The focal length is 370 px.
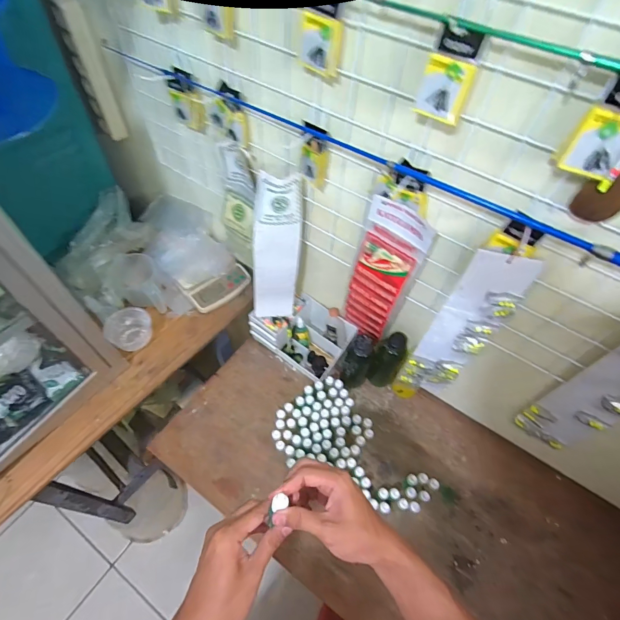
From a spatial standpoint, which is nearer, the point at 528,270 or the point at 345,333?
the point at 528,270

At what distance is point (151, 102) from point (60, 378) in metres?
0.587

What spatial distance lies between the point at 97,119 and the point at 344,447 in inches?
36.46

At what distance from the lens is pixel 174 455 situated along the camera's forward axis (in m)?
0.814

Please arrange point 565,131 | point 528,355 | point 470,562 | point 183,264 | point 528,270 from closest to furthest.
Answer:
point 565,131 < point 528,270 < point 528,355 < point 470,562 < point 183,264

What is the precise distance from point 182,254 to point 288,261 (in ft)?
1.014

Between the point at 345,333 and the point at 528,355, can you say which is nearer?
the point at 528,355

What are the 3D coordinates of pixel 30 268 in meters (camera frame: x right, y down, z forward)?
(-0.410, -0.061, 0.548)

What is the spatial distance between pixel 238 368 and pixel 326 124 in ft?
1.993

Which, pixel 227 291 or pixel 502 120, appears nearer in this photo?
pixel 502 120

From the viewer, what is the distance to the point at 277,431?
2.653ft

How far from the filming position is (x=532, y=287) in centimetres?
54.8

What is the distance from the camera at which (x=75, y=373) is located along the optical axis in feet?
2.459

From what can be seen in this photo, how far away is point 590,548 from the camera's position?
738mm

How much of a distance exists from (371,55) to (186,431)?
774 millimetres

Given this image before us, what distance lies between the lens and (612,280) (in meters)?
0.478

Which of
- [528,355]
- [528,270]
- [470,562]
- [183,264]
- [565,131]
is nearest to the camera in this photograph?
[565,131]

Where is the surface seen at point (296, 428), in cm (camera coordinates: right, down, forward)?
(-2.9, 26.0, 81.7)

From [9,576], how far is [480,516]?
155.8 cm

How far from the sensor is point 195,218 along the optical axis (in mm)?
953

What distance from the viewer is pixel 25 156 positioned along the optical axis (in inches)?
31.32

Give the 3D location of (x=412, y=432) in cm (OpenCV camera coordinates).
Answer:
(23.6, 28.3, 85.9)

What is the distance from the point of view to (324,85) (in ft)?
1.776
